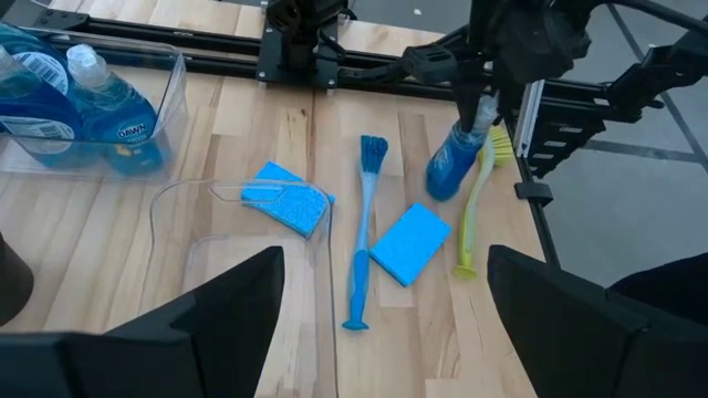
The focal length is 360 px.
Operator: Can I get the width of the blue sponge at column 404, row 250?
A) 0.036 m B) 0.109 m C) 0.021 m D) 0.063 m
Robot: D
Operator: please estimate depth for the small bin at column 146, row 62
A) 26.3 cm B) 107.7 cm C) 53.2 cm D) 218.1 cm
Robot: C
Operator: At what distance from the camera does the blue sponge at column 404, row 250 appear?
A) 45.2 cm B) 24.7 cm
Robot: A
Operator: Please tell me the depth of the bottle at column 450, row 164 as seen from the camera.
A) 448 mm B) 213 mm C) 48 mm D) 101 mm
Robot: A
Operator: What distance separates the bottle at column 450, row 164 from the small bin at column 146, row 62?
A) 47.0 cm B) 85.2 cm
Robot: A
